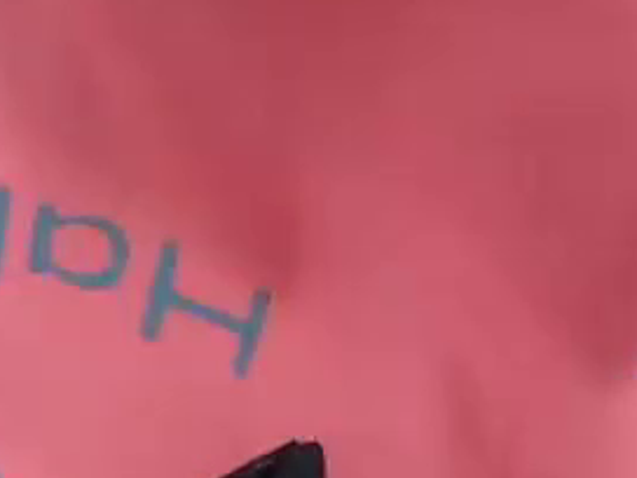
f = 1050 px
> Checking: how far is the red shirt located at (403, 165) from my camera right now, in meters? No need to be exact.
Roughly 0.16 meters.
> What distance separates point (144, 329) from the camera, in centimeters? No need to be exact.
Roughly 17 centimeters.
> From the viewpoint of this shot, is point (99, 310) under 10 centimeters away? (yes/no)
no
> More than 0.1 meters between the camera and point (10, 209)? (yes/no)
yes
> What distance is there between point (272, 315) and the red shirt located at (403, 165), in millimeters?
~31 millimeters
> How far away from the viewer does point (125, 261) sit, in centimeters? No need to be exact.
Estimated at 16 centimeters.
